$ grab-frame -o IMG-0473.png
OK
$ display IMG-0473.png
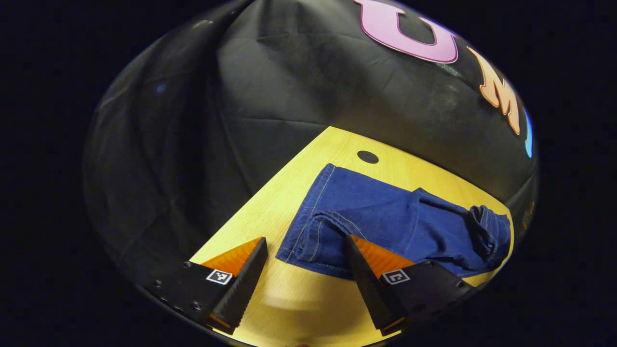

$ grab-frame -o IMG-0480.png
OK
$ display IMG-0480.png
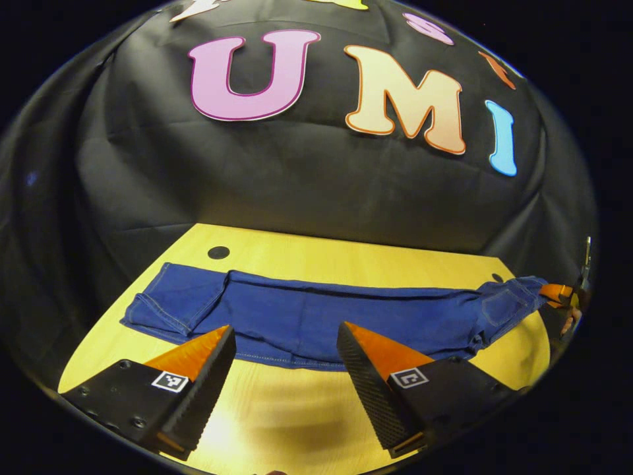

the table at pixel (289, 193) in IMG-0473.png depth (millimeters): 205
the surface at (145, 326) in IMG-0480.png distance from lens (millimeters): 235
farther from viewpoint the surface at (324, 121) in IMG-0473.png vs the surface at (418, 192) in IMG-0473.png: surface at (324, 121) in IMG-0473.png
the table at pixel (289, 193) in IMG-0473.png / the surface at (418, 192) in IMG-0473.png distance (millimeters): 219
